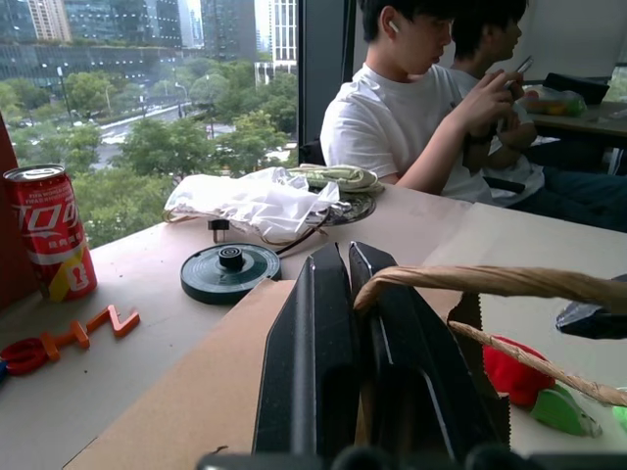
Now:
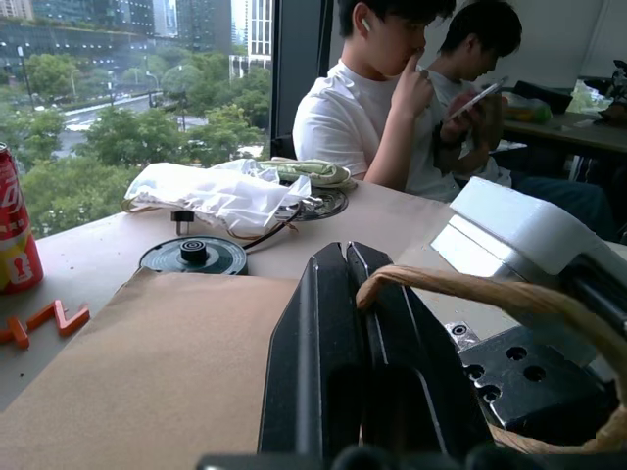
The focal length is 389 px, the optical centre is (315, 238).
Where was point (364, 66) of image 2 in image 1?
[391, 67]
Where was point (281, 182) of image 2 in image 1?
[310, 189]
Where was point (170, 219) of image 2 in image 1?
[208, 228]
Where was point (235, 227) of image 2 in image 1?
[268, 234]
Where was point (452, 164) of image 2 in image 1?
[481, 161]
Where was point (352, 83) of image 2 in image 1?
[377, 86]
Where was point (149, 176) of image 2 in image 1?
[186, 188]
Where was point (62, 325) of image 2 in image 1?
[116, 328]
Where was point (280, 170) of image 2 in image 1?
[309, 177]
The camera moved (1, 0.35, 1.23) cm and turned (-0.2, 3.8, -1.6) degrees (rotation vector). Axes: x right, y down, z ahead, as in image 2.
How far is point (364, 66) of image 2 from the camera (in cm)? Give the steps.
Same point in image 1: (391, 67)
Lens distortion: small
With the camera's turn undone = (391, 67) rotated by (0.2, -3.8, 1.6) degrees = (369, 69)
Disparity in x = 369 - 364 = 5 px, too small to triangulate
Depth by eye ≈ 87.9 cm
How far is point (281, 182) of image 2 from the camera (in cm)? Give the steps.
Same point in image 1: (310, 189)
Lens distortion: small
With the camera's turn undone = (310, 189) rotated by (0.2, -3.8, 1.6) degrees = (286, 187)
Disparity in x = 286 - 281 = 5 px, too small to triangulate
Depth by eye ≈ 65.8 cm
